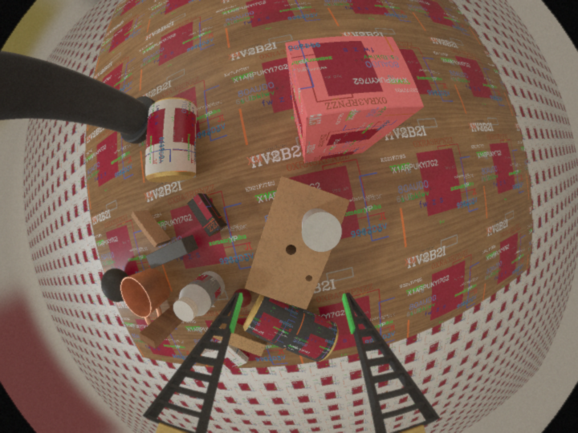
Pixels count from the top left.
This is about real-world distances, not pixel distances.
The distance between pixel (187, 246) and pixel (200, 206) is 6.2 cm.
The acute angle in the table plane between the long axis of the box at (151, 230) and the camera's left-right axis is 44°.
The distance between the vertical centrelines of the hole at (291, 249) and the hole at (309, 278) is 4.2 cm.
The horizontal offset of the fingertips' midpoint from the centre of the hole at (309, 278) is 4.0 cm.
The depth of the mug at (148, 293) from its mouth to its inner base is 5.8 cm.
